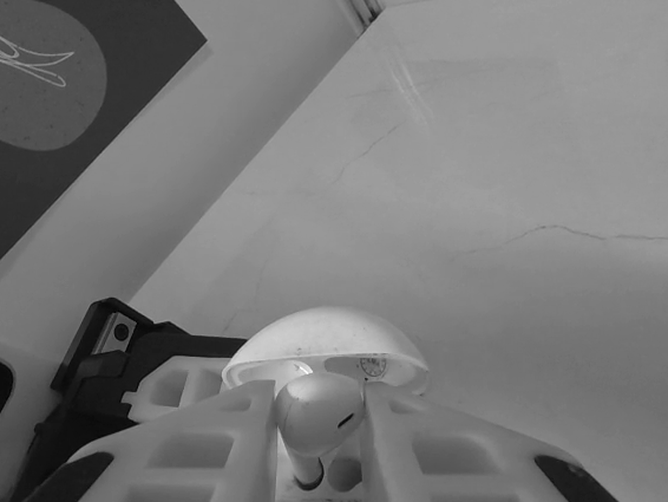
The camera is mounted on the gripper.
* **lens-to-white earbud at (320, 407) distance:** 82mm
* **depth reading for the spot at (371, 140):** 483mm
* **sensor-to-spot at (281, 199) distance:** 510mm
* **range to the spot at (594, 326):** 258mm
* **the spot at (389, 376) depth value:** 100mm
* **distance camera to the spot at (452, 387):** 281mm
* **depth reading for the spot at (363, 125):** 510mm
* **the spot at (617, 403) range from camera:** 232mm
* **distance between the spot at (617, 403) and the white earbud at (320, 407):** 211mm
